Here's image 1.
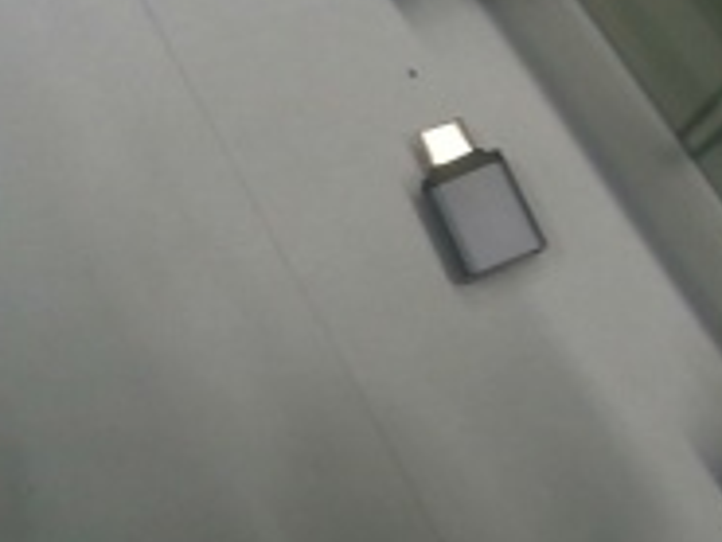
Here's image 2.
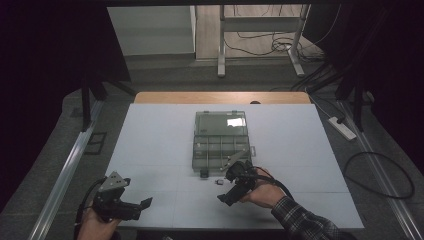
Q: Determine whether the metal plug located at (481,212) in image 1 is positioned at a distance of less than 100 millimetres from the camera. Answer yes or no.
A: No.
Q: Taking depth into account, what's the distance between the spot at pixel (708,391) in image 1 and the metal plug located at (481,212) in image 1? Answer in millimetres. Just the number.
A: 46
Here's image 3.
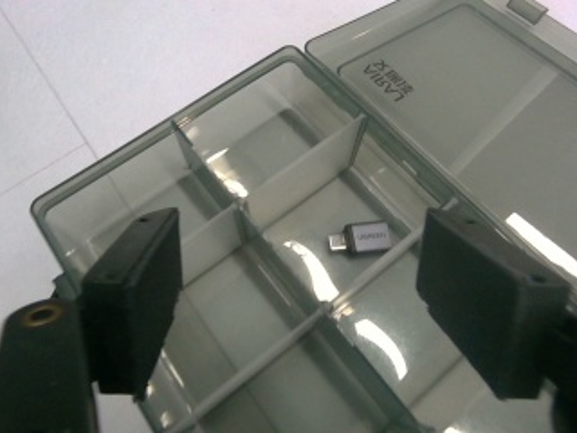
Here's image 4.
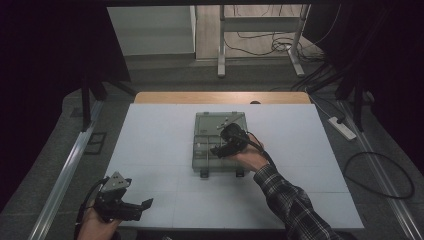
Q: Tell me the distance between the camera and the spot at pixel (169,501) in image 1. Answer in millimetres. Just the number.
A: 137
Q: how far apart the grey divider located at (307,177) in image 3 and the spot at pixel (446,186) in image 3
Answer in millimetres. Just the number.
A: 55
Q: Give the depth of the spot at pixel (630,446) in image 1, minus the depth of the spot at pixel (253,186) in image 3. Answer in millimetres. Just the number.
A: -56
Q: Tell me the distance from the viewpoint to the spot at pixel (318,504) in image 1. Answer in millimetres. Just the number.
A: 137
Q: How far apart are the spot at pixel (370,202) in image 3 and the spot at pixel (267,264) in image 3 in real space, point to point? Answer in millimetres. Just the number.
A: 58
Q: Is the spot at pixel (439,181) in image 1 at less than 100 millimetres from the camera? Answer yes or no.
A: No.
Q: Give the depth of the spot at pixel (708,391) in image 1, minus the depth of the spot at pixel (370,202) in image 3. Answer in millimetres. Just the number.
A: -50
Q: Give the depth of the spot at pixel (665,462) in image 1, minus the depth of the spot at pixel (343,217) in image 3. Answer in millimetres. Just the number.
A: -49
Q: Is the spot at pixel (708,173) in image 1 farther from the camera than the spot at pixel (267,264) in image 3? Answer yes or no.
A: No.
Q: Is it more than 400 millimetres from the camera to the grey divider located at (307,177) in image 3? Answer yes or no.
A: No.
